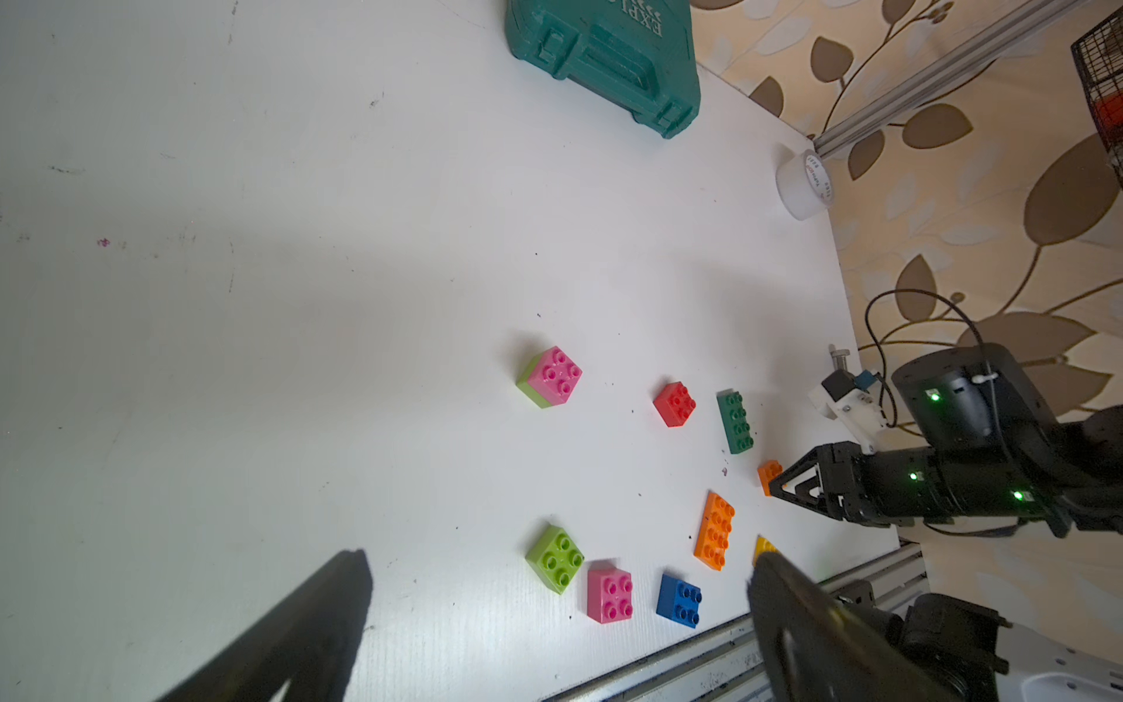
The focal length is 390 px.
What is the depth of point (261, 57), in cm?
27.6
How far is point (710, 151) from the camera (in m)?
0.56
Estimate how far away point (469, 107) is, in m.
0.36
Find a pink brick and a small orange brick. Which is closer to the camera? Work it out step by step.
Pink brick: at (610, 583), depth ~ 31.1 cm
Small orange brick: at (715, 530), depth ~ 39.8 cm
Depths: 31.1 < 39.8
Closer to the camera: pink brick
